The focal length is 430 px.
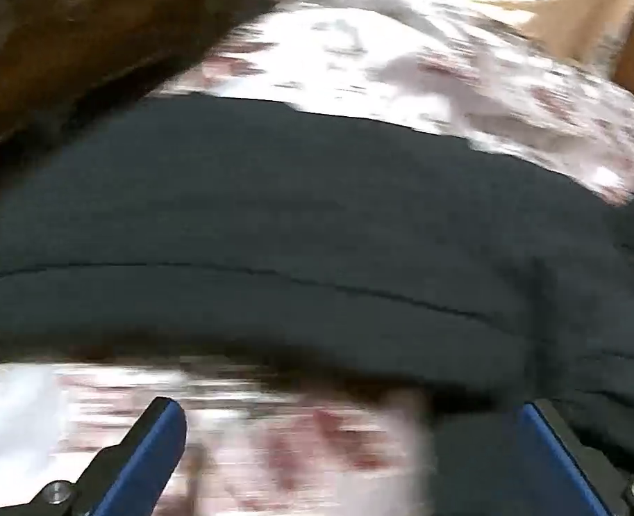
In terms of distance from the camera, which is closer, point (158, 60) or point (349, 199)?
point (349, 199)

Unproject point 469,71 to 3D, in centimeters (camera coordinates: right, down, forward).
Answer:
(17.8, -22.7, 45.8)

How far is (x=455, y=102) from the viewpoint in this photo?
0.432 meters

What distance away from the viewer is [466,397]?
190 millimetres

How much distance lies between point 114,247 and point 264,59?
0.257 metres

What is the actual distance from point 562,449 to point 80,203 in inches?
7.92

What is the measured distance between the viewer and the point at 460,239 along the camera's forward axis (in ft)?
0.801

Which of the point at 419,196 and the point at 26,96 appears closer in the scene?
the point at 419,196

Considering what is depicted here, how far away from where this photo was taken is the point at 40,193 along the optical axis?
0.581 ft

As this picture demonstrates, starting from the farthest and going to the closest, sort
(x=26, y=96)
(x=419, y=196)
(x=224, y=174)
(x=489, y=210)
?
(x=26, y=96) → (x=489, y=210) → (x=419, y=196) → (x=224, y=174)

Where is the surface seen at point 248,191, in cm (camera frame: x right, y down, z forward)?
(-3.3, -3.1, 20.0)

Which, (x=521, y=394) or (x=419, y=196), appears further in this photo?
(x=419, y=196)

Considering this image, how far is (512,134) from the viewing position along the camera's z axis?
0.467m

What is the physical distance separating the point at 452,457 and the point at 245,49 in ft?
1.195

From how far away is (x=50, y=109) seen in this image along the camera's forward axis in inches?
26.21

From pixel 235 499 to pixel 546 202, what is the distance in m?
0.335

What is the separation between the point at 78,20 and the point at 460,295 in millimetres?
760

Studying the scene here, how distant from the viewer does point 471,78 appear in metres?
0.443

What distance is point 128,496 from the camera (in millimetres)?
72

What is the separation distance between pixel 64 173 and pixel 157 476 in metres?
0.164

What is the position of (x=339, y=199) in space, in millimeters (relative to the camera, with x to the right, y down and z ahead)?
(11, -30, 219)

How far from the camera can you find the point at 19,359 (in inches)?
5.25

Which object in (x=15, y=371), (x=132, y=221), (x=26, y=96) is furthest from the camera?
(x=26, y=96)
